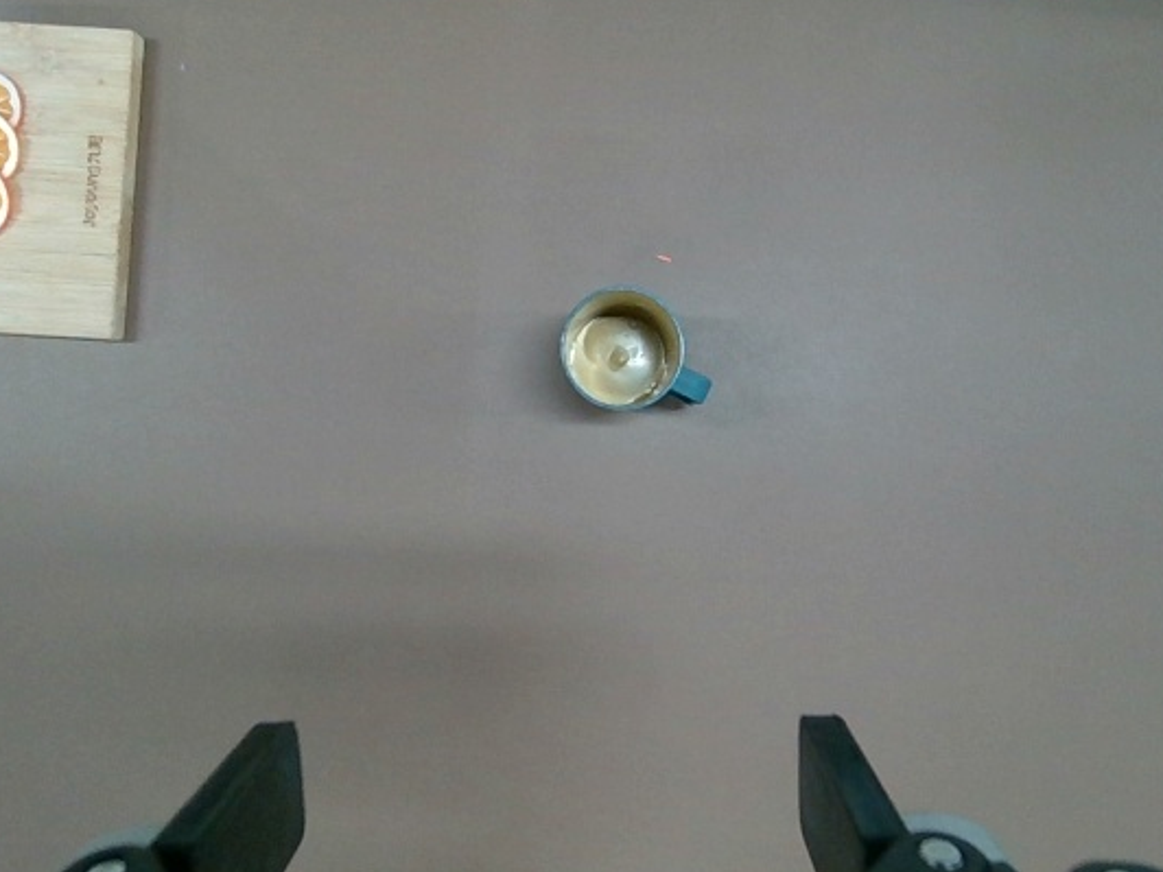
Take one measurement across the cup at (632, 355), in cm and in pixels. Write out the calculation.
Actual span ≈ 9.3 cm
Edge pixels: (626, 287), (638, 407)
Span in pixels = √((638 − 626)² + (407 − 287)²) = 121 px
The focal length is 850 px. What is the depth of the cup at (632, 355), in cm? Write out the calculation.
Distance from the camera = focal length × actual span ÷ span in pixels = 850 × 9.3 ÷ 121 = 65.3 cm
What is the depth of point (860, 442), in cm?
65.9
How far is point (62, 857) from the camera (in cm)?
66.5
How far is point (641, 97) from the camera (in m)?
0.658
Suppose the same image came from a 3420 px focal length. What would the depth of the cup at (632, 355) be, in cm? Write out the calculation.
Distance from the camera = focal length × actual span ÷ span in pixels = 3420 × 9.3 ÷ 121 = 262.9 cm
